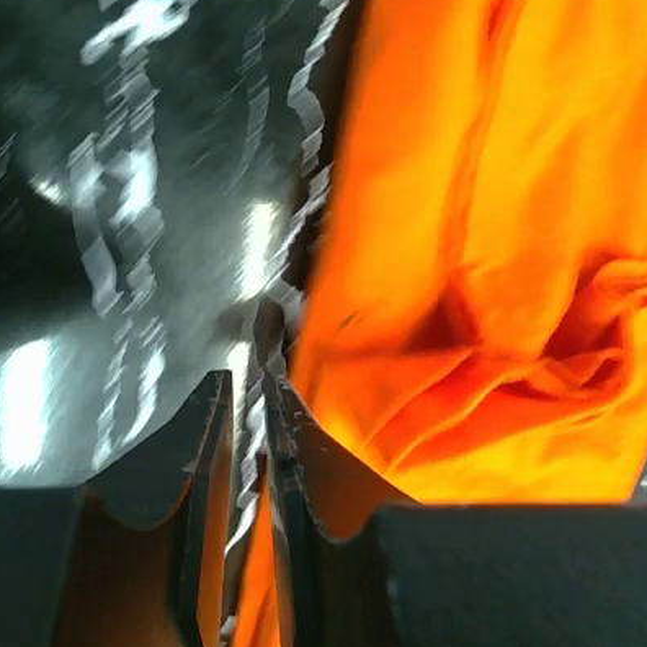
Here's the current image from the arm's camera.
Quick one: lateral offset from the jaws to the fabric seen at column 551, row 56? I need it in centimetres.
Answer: Right 9.2cm
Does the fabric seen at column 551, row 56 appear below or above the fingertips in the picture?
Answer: Above
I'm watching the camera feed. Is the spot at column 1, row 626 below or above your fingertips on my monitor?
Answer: Below
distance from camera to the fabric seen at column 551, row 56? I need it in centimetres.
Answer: Roughly 19.5cm
